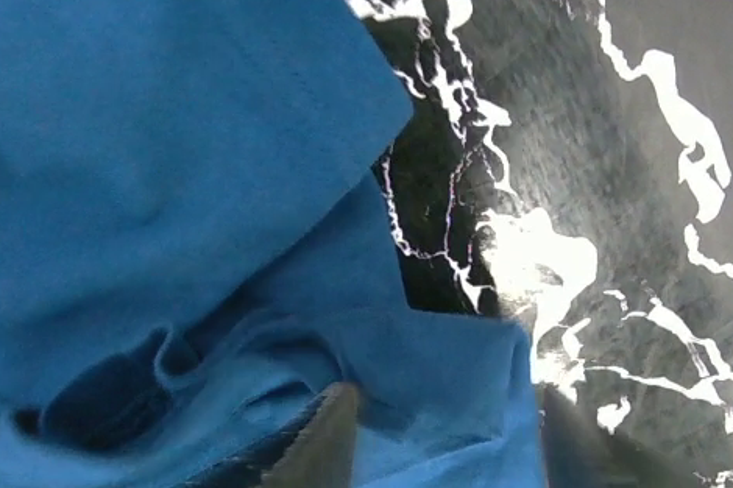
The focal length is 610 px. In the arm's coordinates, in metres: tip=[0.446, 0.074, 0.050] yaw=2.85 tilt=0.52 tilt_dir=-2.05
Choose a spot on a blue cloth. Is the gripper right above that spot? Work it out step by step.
Blue cloth: pixel (175, 109)
Where the gripper would land: (441, 373)
Offset right in the image: about -0.058 m
Offset up in the image: about 0.067 m
Image right, in the arm's axes = (cos(yaw), sin(yaw)) = (cos(2.85), sin(2.85)) = (-0.958, 0.287)
Image up, in the arm's axes = (-sin(yaw), cos(yaw)) = (-0.287, -0.958)
Move = offset right * image right + offset up * image up = -0.058 * (-0.958, 0.287) + 0.067 * (-0.287, -0.958) = (0.036, -0.081) m
New position = tip + move = (0.446, 0.074) + (0.036, -0.081) = (0.482, -0.007) m
Length of the move = sqrt(0.036^2 + (-0.081)^2) = 0.089 m
Lined up (within 0.02 m)? 0.089 >= 0.02, so no
